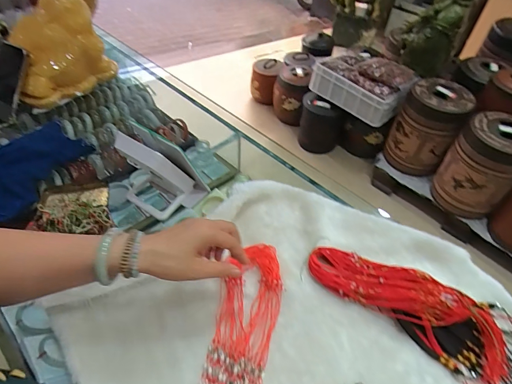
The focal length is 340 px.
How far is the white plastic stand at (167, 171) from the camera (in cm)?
58.0
